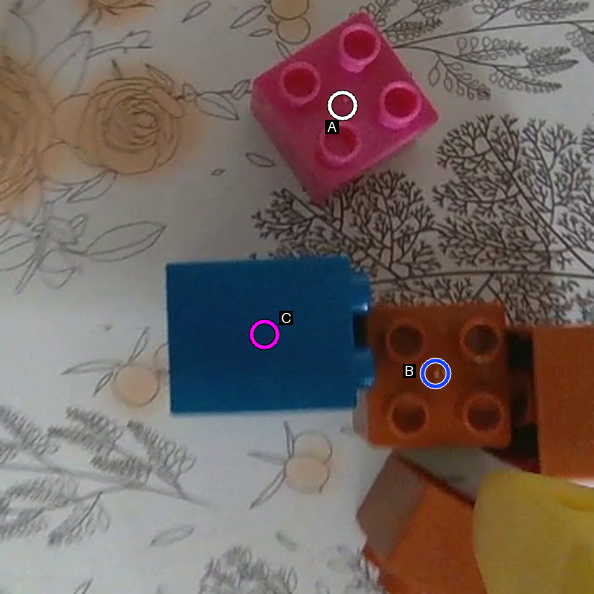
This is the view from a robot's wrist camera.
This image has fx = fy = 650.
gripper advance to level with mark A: 3.2 inches
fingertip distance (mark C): 1.9 inches
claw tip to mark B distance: 2.8 inches
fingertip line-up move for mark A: 1.2 inches to the right / 1.6 inches up
